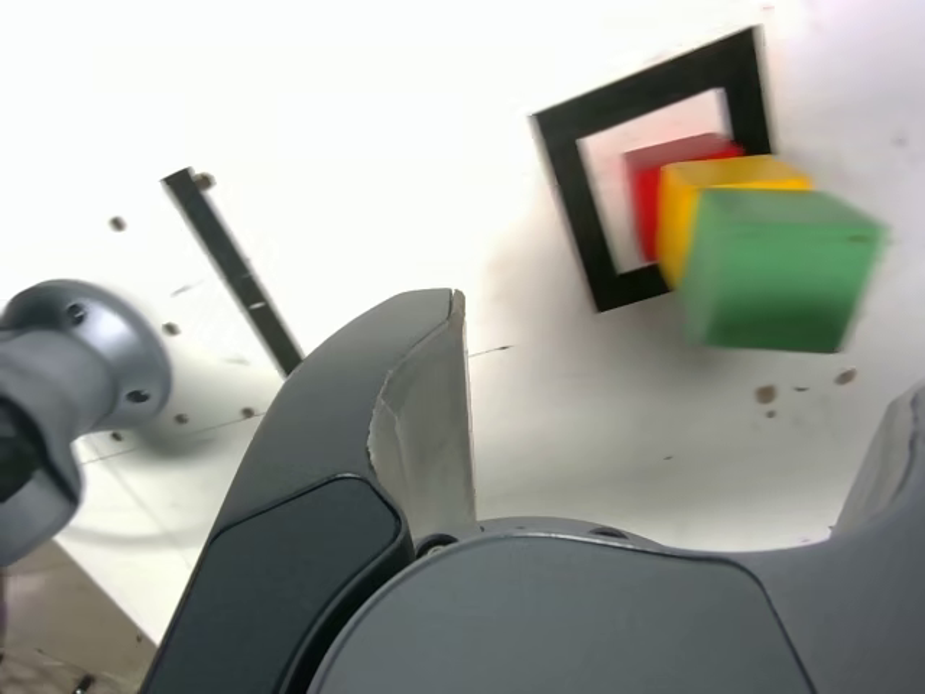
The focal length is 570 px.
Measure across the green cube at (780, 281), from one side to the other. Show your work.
Actual span ≈ 4.9 cm
Edges: (777, 348), (786, 191)
Span in pixels = √((786 - 777)² + (348 - 191)²) = 157 px
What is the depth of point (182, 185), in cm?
29.6
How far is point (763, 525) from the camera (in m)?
0.357
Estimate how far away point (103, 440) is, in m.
0.399
